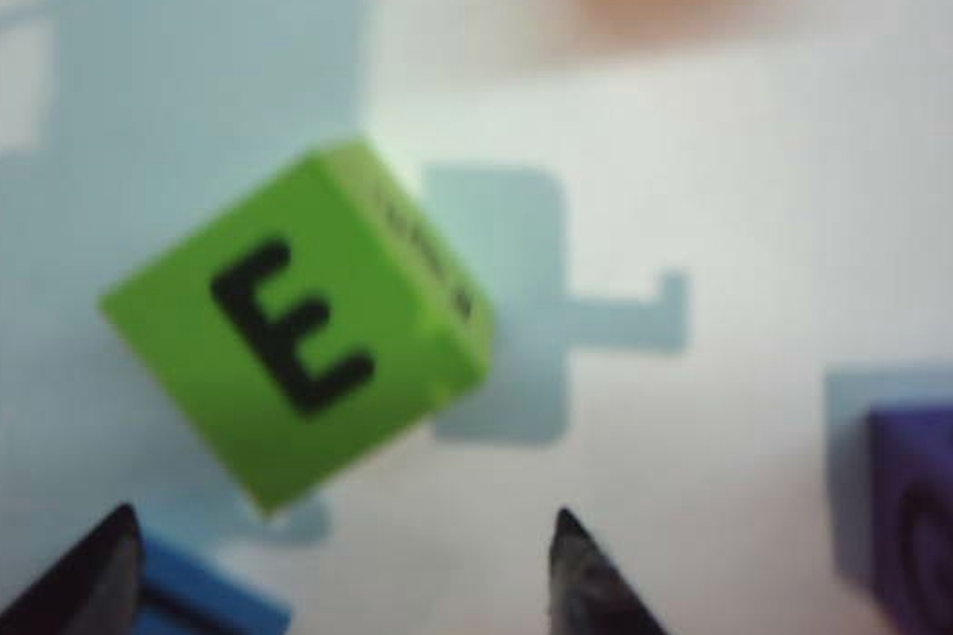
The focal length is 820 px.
**Question:** To centre the blue block at pixel column 192, row 605 in the photo, should the camera be panned right or left?
**Answer:** left

**Question:** Which way, right or left, should you tell someone standing in front of the camera and facing it to turn so the blue block at pixel column 192, row 605 is straight ahead?
**Answer:** right

